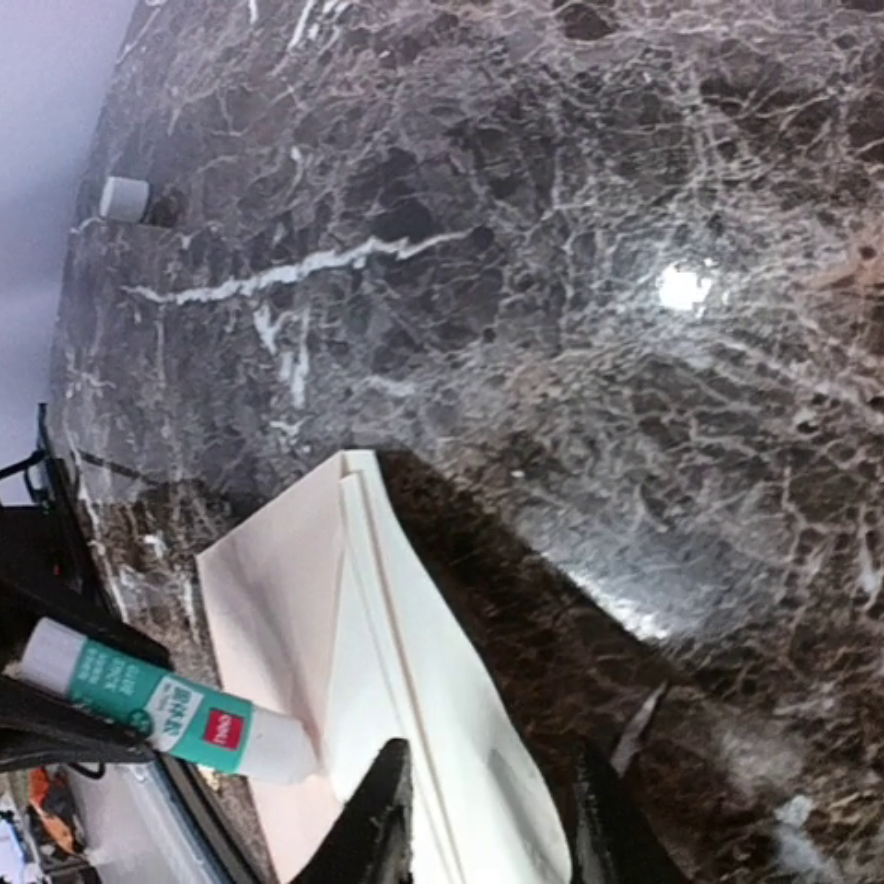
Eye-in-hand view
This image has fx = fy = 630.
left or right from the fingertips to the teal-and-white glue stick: Left
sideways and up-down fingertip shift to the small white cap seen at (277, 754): 59 mm left, then 58 mm down
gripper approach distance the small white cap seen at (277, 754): 40 mm
